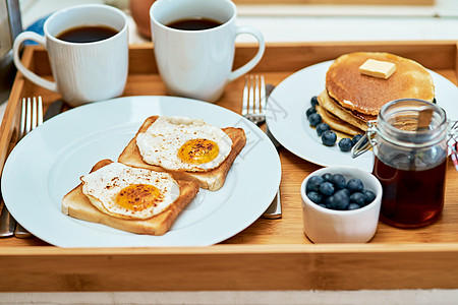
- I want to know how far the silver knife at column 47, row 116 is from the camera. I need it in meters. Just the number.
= 0.921
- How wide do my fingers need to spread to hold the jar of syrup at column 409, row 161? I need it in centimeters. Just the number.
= 7.9
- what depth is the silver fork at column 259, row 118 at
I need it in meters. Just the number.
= 0.911
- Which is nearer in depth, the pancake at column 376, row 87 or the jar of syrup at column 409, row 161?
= jar of syrup
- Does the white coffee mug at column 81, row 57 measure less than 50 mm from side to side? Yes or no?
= No
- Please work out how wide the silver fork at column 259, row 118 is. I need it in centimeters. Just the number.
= 2.7
